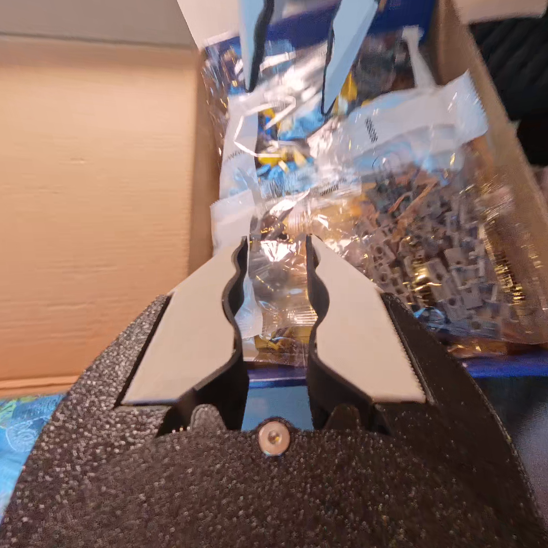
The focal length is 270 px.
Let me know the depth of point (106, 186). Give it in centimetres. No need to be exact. around 21 centimetres
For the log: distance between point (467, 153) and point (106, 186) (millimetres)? around 275 millimetres
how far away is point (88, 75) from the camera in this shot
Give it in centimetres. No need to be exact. around 24 centimetres
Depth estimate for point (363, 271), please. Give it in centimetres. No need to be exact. around 17 centimetres
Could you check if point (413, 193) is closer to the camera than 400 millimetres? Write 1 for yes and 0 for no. 1
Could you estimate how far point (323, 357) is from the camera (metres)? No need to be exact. around 0.07 metres
